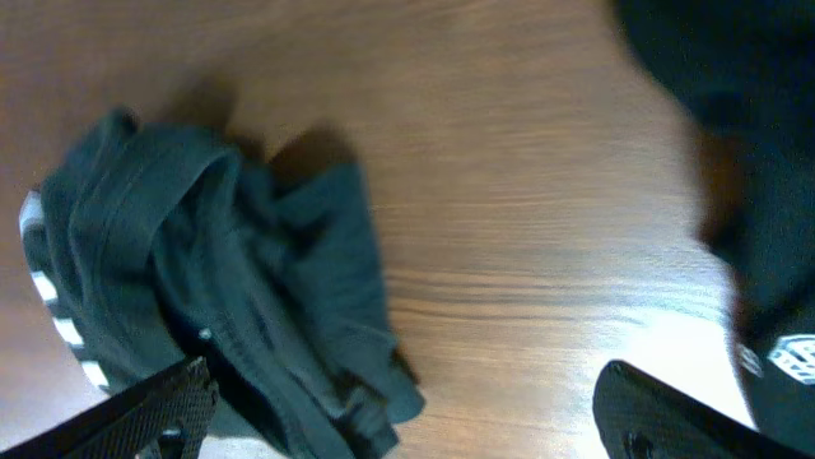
Which direction and how far sideways to align the fingertips with the white logo at (791, 356)? Answer in a sentence.
Answer:
Centering the tool tip on the white logo at (791, 356) calls for a sideways translation of 17.6 cm to the right.
Still short of the white logo at (791, 356) after the jaws advance 5 cm straight ahead? True or false?
Answer:
true
